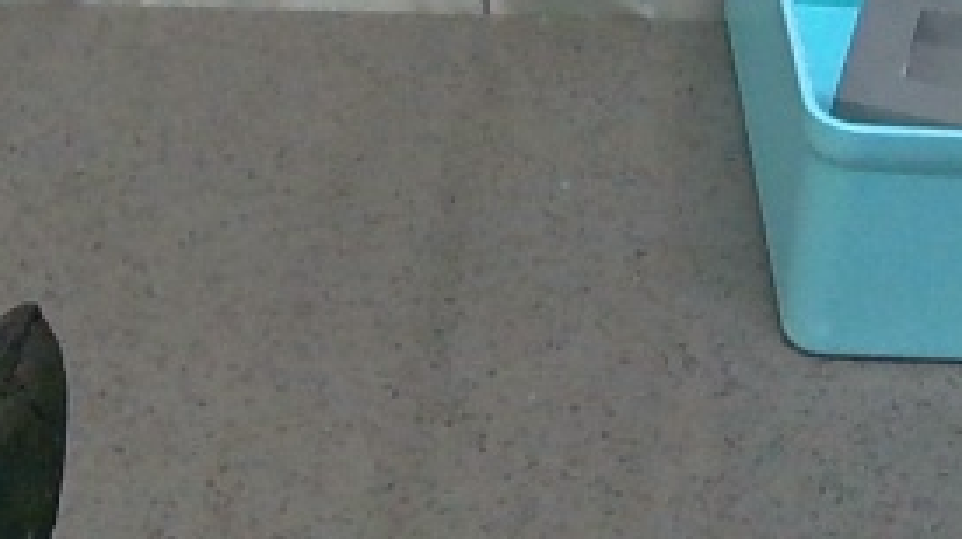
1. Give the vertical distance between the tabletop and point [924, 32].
3.2 in
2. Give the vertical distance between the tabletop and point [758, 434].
0.0 in
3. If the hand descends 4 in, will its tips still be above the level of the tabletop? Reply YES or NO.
YES
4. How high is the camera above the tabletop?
13.2 in
